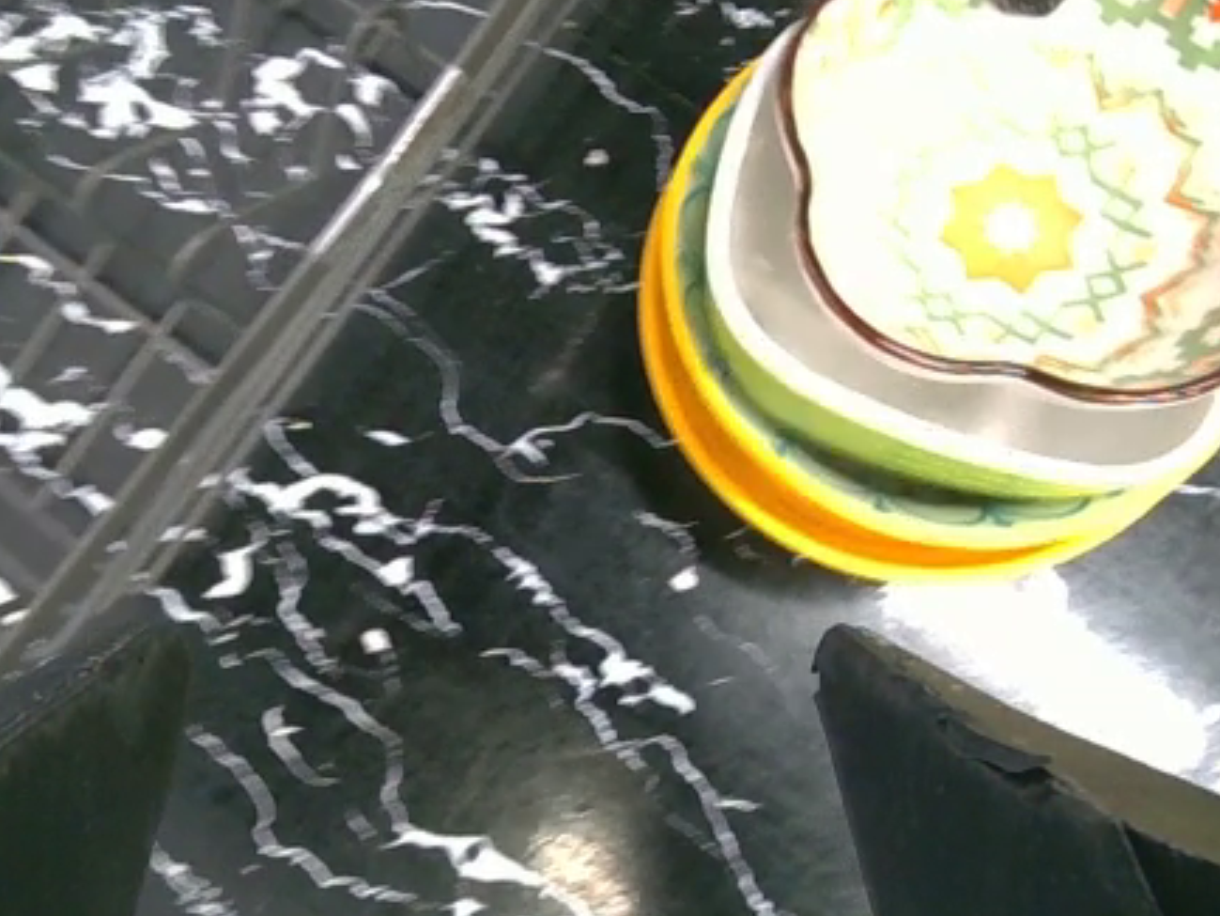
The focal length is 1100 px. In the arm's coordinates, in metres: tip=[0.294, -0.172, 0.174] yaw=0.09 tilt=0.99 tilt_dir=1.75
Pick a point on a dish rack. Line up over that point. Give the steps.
Dish rack: at (29, 131)
Spot straight below the gripper: (592, 645)
Gap right in the picture ~ -0.181 m
Gap up in the picture ~ 0.161 m
Picture right, in the arm's axes = (cos(yaw), sin(yaw)) = (cos(0.09), sin(0.09)) = (0.996, 0.090)
Picture up, in the arm's axes = (-sin(yaw), cos(yaw)) = (-0.090, 0.996)
Move = gap right * picture right + gap up * picture up = -0.181 * (0.996, 0.090) + 0.161 * (-0.090, 0.996) = (-0.195, 0.144) m
Target = tip + move = (0.294, -0.172) + (-0.195, 0.144) = (0.099, -0.028) m
Distance to move = sqrt((-0.195)**2 + 0.144**2) = 0.242 m
Lined up to begin with (within 0.02 m)? 0.242 >= 0.02, so no
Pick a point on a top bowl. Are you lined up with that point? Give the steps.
Top bowl: at (1069, 201)
Spot straight below the gripper: (592, 645)
Gap right in the picture ~ 0.101 m
Gap up in the picture ~ 0.089 m
Picture right, in the arm's axes = (cos(yaw), sin(yaw)) = (cos(0.09), sin(0.09)) = (0.996, 0.090)
Picture up, in the arm's axes = (-sin(yaw), cos(yaw)) = (-0.090, 0.996)
Move = gap right * picture right + gap up * picture up = 0.101 * (0.996, 0.090) + 0.089 * (-0.090, 0.996) = (0.093, 0.098) m
Target = tip + move = (0.294, -0.172) + (0.093, 0.098) = (0.387, -0.074) m
Distance to move = sqrt(0.093**2 + 0.098**2) = 0.135 m
Lined up (within 0.02 m)? 0.135 >= 0.02, so no
